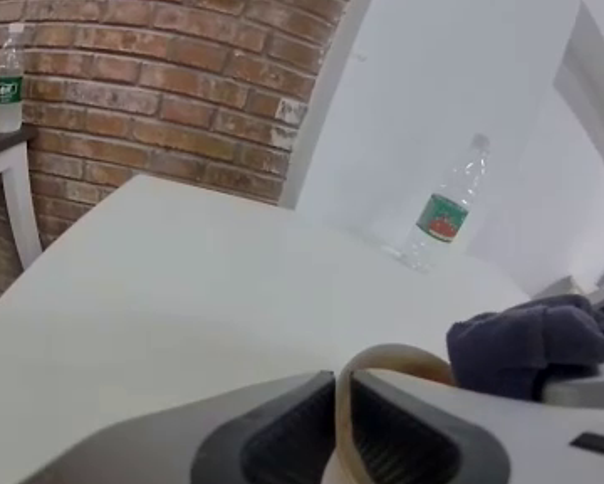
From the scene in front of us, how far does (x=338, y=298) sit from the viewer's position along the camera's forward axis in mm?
262

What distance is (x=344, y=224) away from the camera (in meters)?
0.433

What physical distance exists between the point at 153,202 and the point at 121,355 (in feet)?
0.703

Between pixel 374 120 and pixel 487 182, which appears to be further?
pixel 487 182

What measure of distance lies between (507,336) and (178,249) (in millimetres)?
266

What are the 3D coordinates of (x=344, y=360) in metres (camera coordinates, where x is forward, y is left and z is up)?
(0.196, -0.035, -0.099)

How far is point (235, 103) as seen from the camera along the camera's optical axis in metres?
0.473

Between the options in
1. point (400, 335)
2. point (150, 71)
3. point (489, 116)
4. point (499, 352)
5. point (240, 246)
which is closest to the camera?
point (499, 352)

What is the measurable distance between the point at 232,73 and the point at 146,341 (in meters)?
0.492

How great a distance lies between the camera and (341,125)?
0.353 metres

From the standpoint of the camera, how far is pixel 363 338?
22.3 centimetres

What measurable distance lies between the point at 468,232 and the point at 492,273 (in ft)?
0.406

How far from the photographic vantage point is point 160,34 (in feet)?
1.236

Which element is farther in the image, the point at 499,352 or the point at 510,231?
the point at 510,231

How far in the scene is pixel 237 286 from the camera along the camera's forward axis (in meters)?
0.230

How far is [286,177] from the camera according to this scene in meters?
0.569

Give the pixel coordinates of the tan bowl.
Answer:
[393,357]

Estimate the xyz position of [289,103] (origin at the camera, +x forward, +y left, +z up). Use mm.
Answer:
(489, 30, 288)
